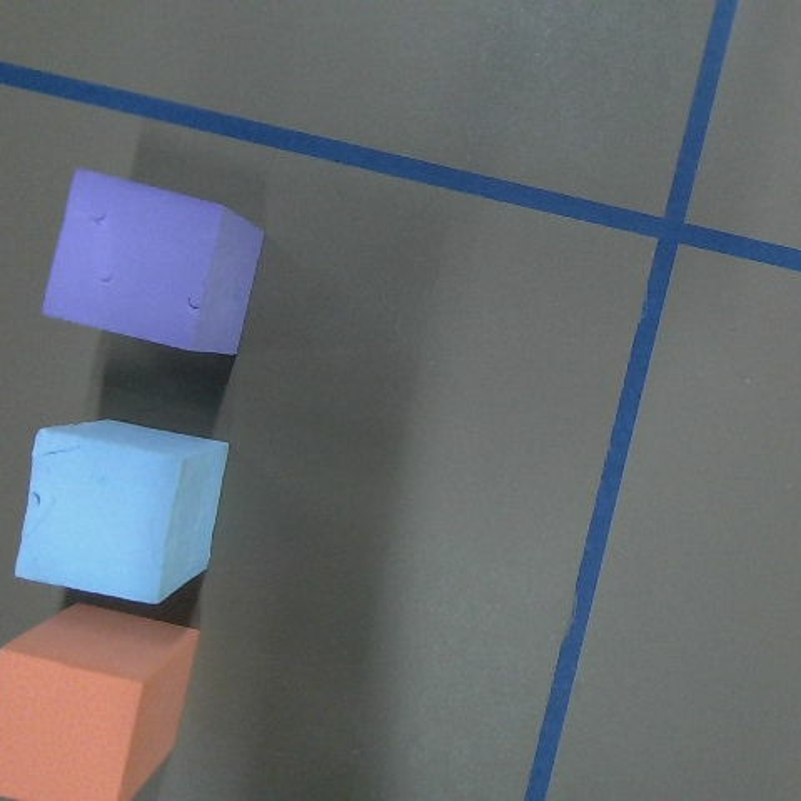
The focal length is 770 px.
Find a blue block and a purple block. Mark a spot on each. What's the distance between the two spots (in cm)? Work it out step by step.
Blue block: at (124, 496), depth ≈ 31.2 cm
Purple block: at (154, 266), depth ≈ 30.7 cm
Offset across the image ≈ 9.4 cm
Depth offset = 31.2 − 30.7 = 0.5 cm
Distance = √(offset across the image² + depth offset²) = √(9.4² + 0.5²) = 9.4 cm
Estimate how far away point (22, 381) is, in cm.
36.9
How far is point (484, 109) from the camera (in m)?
0.368
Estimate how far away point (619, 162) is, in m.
0.371
